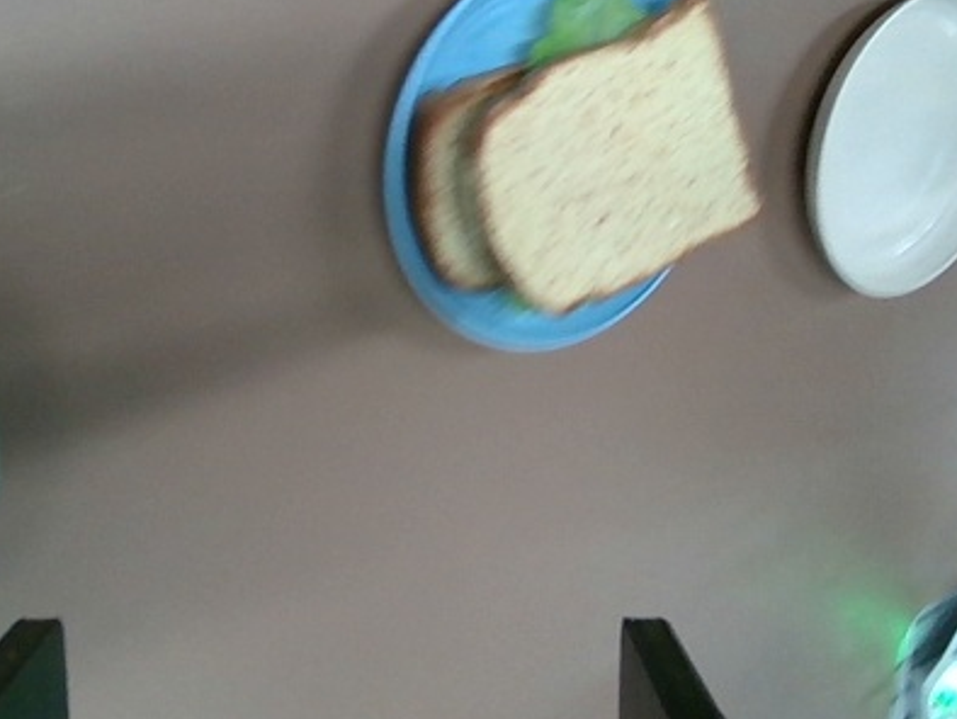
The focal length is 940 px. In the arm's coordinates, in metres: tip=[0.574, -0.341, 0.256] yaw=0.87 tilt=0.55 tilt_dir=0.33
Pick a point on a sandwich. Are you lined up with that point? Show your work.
Sandwich: at (615, 154)
Spot straight below the gripper: (72, 235)
Error right in the image ≈ 0.236 m
Error up in the image ≈ 0.017 m
Image right, in the arm's axes = (cos(yaw), sin(yaw)) = (cos(0.87), sin(0.87)) = (0.645, 0.764)
Image up, in the arm's axes = (-sin(yaw), cos(yaw)) = (-0.764, 0.645)
Move = error right · image right + error up · image up = 0.236 · (0.645, 0.764) + 0.017 · (-0.764, 0.645) = (0.139, 0.191) m
Target = tip + move = (0.574, -0.341) + (0.139, 0.191) = (0.713, -0.150) m
Distance to move = √(0.139² + 0.191²) = 0.236 m
Lined up (within 0.02 m)? 0.236 ≥ 0.02, so no
